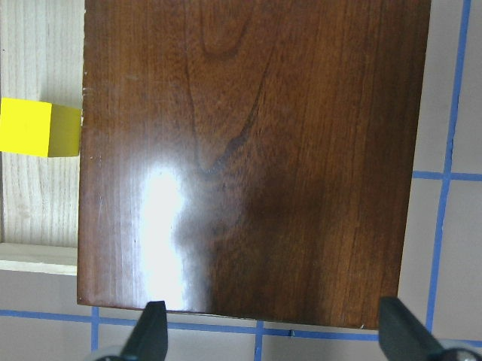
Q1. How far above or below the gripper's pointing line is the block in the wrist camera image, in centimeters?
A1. 9.0 up

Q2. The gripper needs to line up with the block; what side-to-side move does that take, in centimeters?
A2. 20.5 to the left

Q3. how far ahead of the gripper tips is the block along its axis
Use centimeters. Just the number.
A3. 17.3

